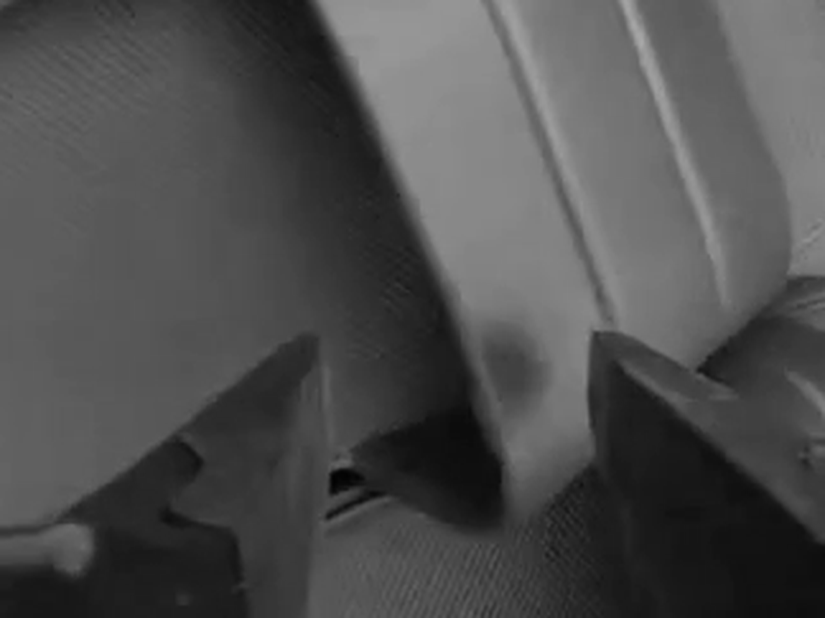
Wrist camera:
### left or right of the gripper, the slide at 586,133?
Right

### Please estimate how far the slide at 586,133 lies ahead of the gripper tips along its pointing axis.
Approx. 3.1 centimetres

